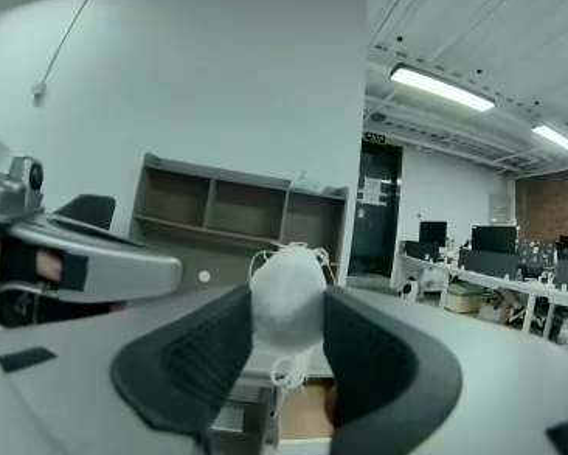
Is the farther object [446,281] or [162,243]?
[446,281]

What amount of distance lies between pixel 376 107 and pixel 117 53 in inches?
109.27

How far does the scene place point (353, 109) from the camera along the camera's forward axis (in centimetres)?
106.1

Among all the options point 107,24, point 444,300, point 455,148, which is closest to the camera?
point 107,24

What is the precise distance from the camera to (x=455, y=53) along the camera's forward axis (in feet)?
4.996

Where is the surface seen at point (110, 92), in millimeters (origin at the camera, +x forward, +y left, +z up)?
(935, 935, 665)

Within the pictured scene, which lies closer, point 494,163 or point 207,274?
point 207,274

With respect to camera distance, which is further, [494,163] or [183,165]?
[494,163]

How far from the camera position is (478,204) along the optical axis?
12.630 ft

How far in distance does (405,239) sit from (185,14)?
13.959 feet

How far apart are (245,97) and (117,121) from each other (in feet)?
2.227

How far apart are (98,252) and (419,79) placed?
7.486ft

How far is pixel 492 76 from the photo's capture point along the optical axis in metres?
1.657

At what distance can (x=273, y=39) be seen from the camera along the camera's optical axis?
99.5cm

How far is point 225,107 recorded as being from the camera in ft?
3.287

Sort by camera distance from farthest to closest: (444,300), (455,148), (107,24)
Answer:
(455,148)
(444,300)
(107,24)

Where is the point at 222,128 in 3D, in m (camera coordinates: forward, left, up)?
(1.009, 0.295, 0.459)

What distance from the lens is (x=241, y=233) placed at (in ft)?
3.325

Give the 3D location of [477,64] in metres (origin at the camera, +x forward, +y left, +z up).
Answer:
(1.561, -1.998, 1.549)

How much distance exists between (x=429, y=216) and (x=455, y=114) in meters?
1.893

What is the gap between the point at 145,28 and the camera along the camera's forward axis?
0.918 meters

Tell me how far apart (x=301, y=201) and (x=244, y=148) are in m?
0.364

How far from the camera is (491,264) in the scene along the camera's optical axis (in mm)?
2008
